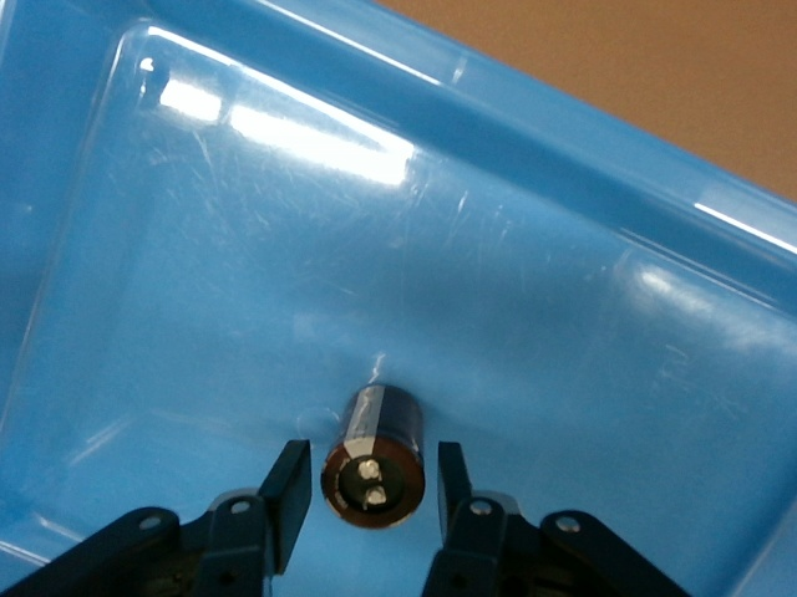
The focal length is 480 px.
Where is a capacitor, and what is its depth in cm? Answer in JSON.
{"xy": [371, 475], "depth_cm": 13.8}
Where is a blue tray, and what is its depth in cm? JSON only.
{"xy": [278, 205], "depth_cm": 16.6}
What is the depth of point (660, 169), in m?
0.13
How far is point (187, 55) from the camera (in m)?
0.16
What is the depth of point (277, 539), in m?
0.12
